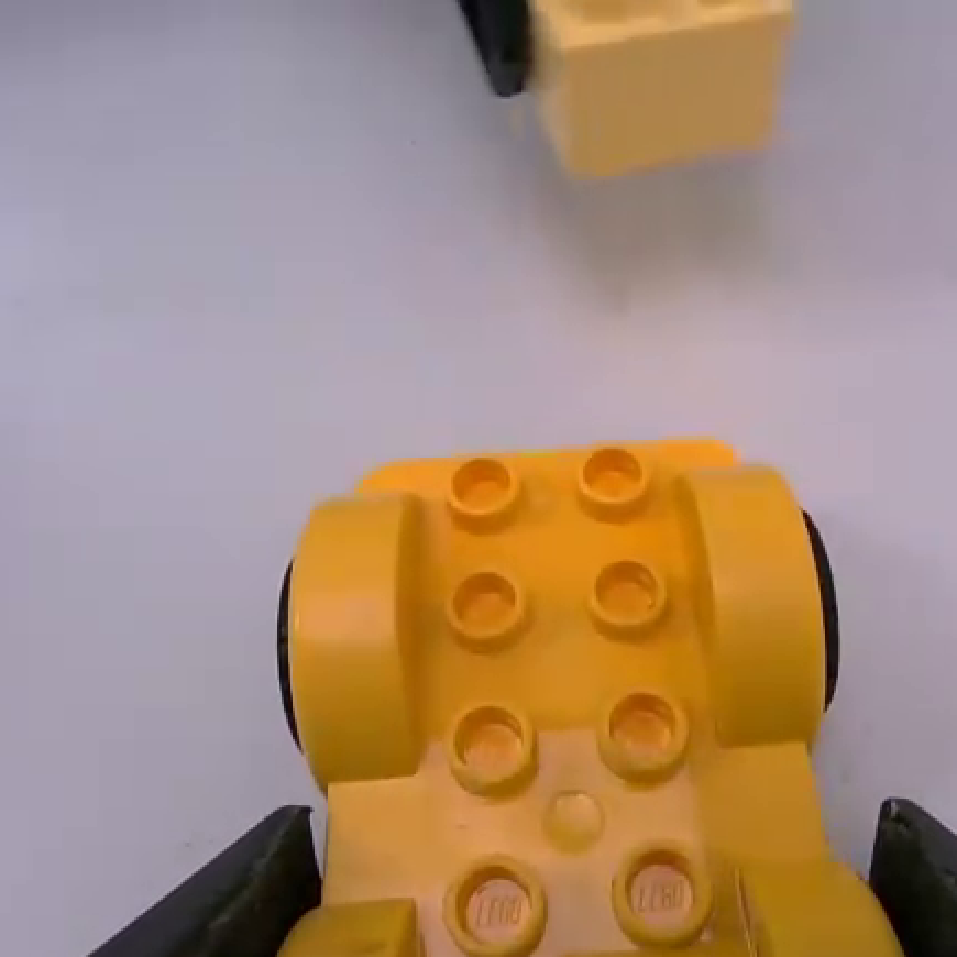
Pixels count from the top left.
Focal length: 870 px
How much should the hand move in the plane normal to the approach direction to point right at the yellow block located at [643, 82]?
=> 6 mm to the right, 78 mm up
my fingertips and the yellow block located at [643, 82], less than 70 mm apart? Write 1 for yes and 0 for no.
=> 0
